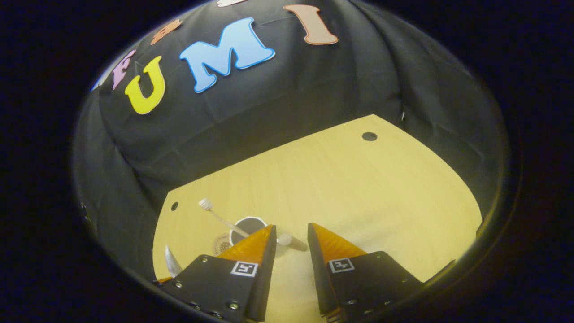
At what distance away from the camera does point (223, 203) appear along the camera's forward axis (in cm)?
42.4

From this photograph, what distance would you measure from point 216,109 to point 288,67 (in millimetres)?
331

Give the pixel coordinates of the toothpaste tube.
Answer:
(171, 262)

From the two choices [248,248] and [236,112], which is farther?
[236,112]

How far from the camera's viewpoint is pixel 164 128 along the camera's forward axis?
502 mm

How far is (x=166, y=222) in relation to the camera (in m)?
0.427

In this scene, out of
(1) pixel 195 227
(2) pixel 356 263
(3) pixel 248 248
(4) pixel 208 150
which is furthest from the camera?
(4) pixel 208 150

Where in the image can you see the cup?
(248,227)

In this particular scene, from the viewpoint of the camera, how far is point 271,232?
5.18 inches

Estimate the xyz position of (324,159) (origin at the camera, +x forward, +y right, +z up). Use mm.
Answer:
(442, 126, 57)

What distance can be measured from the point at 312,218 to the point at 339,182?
12.6 centimetres

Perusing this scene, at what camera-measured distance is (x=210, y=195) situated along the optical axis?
1.553 ft

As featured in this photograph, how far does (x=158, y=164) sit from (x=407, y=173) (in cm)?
112.9

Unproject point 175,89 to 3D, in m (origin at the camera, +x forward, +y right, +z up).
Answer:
(0.390, -0.460, 0.414)

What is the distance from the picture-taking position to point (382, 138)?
1.376 feet

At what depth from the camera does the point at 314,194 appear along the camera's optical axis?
0.357 m

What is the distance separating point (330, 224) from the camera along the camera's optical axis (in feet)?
0.928

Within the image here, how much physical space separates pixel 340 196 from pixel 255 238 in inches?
10.43

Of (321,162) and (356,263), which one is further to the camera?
(321,162)
